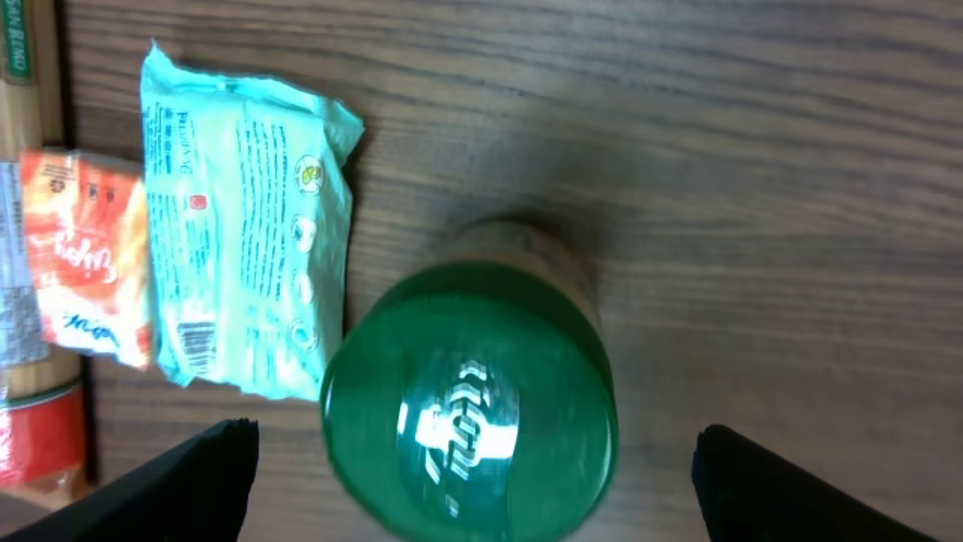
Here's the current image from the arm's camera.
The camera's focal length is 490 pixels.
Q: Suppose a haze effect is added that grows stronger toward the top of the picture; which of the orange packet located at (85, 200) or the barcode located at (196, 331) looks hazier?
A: the orange packet
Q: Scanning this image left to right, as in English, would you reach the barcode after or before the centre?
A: before
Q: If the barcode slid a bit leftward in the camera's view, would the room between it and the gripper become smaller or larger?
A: larger
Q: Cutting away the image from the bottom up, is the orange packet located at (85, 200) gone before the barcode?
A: no
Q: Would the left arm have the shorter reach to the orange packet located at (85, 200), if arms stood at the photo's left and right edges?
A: yes
